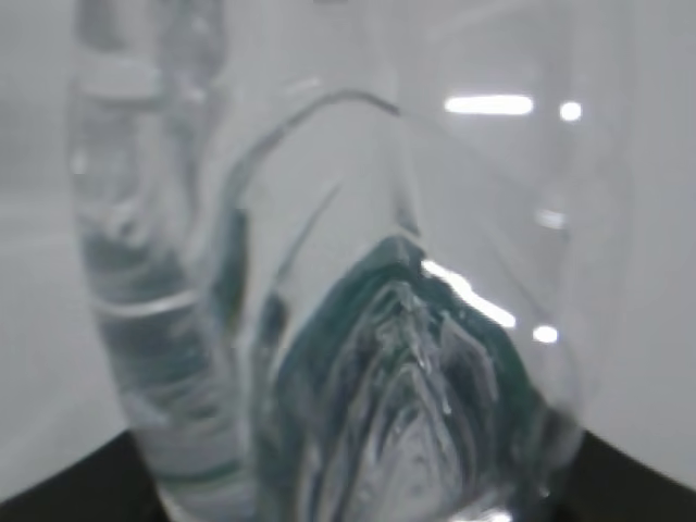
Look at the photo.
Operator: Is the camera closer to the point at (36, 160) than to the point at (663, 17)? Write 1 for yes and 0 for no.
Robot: 1
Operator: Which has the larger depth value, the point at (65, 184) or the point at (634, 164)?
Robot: It's the point at (634, 164).
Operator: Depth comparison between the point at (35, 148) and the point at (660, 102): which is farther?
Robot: the point at (660, 102)
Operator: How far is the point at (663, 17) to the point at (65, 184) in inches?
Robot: About 14.7 inches, straight-line.
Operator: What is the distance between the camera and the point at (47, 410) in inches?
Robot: Roughly 7.7 inches.
